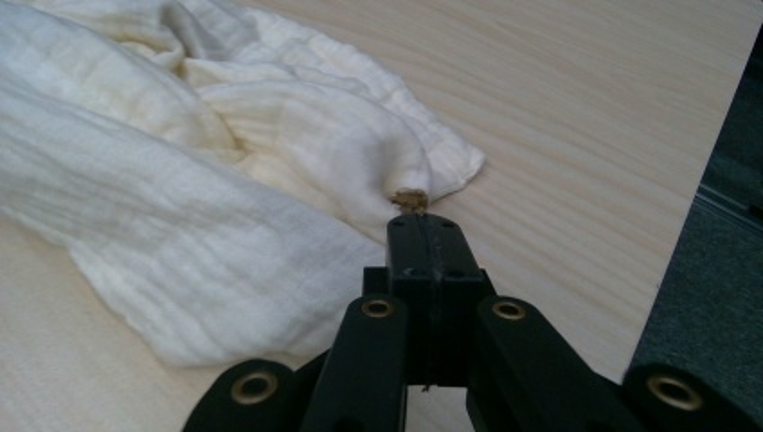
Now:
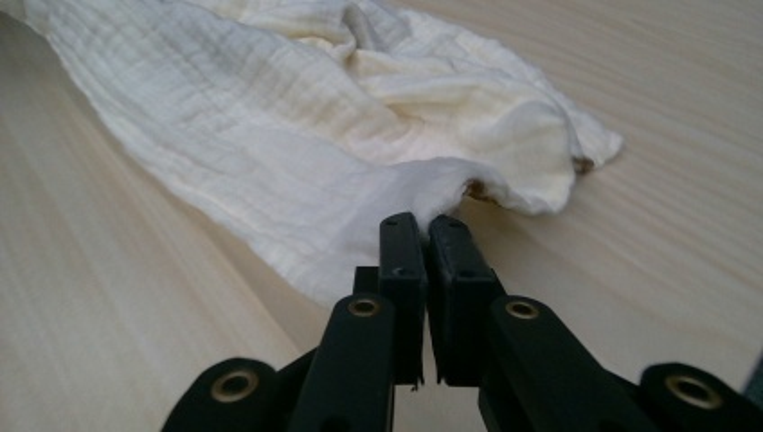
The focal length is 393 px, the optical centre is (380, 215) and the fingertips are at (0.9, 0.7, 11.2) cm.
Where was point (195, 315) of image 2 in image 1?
out of view
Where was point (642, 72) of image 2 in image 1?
[507, 80]
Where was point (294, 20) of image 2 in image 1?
[97, 21]
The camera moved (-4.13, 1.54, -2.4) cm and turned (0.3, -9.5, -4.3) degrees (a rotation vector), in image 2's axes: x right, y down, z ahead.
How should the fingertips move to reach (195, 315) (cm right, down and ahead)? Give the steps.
Match in image 1: out of view, so can't triangulate
Depth by eye ~ 15.5 cm
Right of the camera = (x - centre x) * depth / focal length = (195 - 380) * 15.5 / 393 = -7.3 cm
Down from the camera = (y - centre y) * depth / focal length = (315 - 215) * 15.5 / 393 = 3.9 cm
Offset = (right, down, depth) - fingertips = (-7.3, 3.9, 15.5) - (0.9, 0.7, 11.2) = (-8.2, 3.2, 4.3) cm
Is that point where the fingertips would close? no
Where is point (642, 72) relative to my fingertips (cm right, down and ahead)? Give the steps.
Match in image 1: (507, 80)
Lens distortion: small
With the camera's turn undone = (507, 80) rotated by (-0.3, 9.5, 4.3) degrees = (594, 86)
Parallax in x = 594 - 642 = -48 px
Pixels from centre = 594 - 380 = 214 px
Depth = (focal length * move right - pixels from centre * move ahead) / parallax = (393 * (-4.13) - 214 * (-2.4)) / (-48) = (-1623.09 - (-513.6)) / (-48) = -1109.49 / (-48) = 23.1 cm
Right of the camera ~ 15.6 cm
Down from the camera ~ -8.5 cm
Offset = (right, down, depth) - fingertips = (15.6, -8.5, 23.1) - (0.9, 0.7, 11.2) = (14.7, -9.2, 11.9) cm
Is that point where the fingertips would close? no
